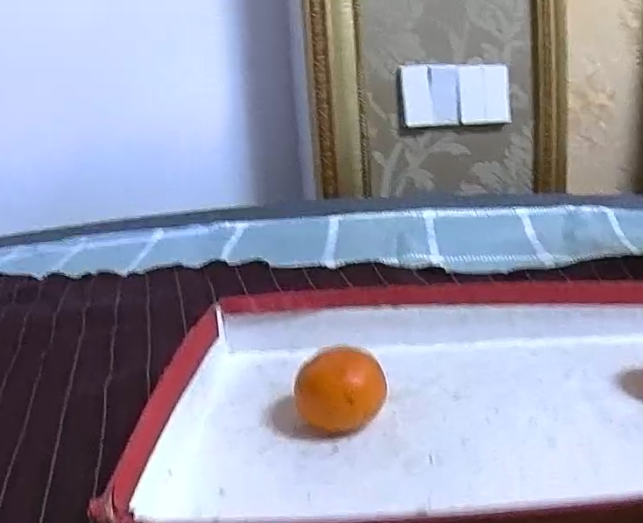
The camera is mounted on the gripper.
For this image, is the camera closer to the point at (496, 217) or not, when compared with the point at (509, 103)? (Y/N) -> Y
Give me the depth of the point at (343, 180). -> 938 millimeters
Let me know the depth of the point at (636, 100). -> 1079 millimeters
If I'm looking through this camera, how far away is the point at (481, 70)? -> 945 millimeters
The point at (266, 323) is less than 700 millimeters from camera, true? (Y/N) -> Y
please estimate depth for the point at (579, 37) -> 1022 millimeters
